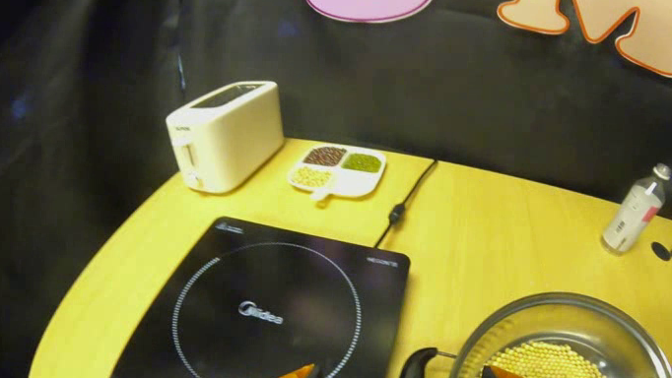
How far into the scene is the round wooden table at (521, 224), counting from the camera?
It's roughly 44.2 cm from the lens.

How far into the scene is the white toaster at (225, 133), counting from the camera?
It's roughly 47.0 cm from the lens.

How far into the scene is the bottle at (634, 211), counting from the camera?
It's roughly 32.1 cm from the lens.

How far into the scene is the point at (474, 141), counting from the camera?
It's roughly 54.7 cm from the lens.

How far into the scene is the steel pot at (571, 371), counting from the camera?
It's roughly 20.9 cm from the lens.

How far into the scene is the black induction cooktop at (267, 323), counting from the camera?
It's roughly 26.6 cm from the lens.

